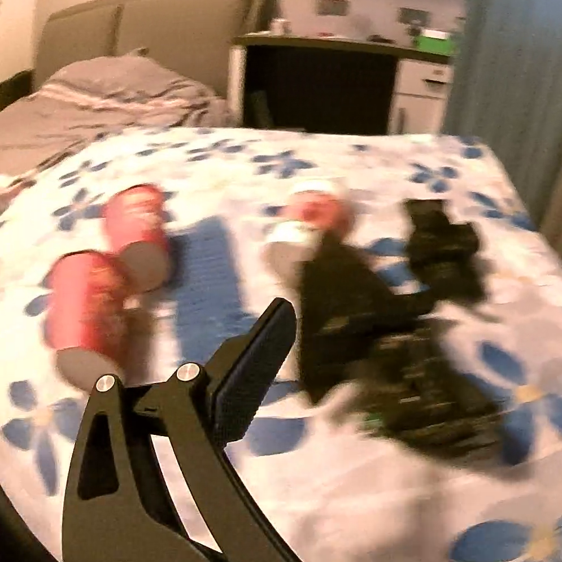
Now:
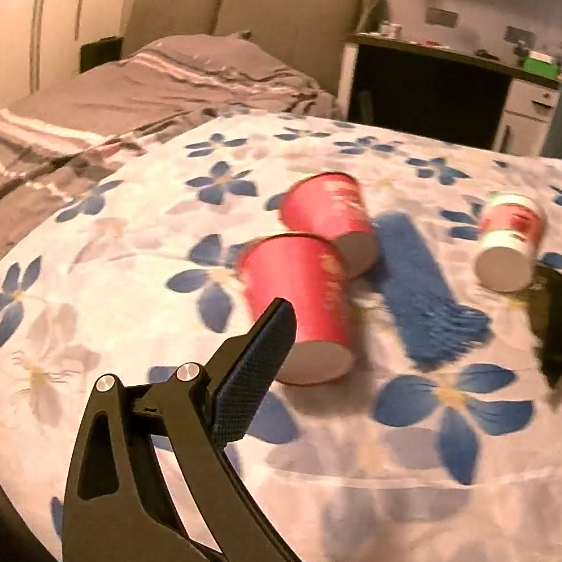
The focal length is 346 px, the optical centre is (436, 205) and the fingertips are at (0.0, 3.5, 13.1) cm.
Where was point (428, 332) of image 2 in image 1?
[205, 339]
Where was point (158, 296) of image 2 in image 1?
[16, 323]
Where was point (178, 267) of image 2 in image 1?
[33, 294]
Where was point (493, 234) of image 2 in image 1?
[279, 226]
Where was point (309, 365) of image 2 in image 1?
[76, 371]
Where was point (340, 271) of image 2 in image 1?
[117, 282]
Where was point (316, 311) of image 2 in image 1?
[76, 321]
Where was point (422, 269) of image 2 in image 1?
[219, 273]
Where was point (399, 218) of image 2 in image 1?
[213, 221]
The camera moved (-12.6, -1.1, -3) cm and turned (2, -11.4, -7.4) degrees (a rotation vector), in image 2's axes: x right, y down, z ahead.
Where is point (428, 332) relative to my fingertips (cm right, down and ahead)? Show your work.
Same point in image 1: (205, 339)
Lens distortion: too large to triangulate
Depth by eye ≈ 24.0 cm
Right of the camera ≈ -0.5 cm
Down from the camera ≈ 9.3 cm
Offset = (right, down, depth) - fingertips = (-0.5, 9.3, 24.0) - (0.0, 3.5, 13.1) = (-0.5, 5.8, 10.9) cm
Would closing now pinch that exact spot? no
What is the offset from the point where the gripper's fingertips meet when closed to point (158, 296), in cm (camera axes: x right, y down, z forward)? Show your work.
Same point in image 1: (16, 323)
Lens distortion: too large to triangulate
Depth by eye ≈ 19.5 cm
Right of the camera ≈ -21.5 cm
Down from the camera ≈ 7.1 cm
Offset = (right, down, depth) - fingertips = (-21.5, 7.1, 19.5) - (0.0, 3.5, 13.1) = (-21.5, 3.6, 6.4) cm
Would closing now pinch that exact spot? no
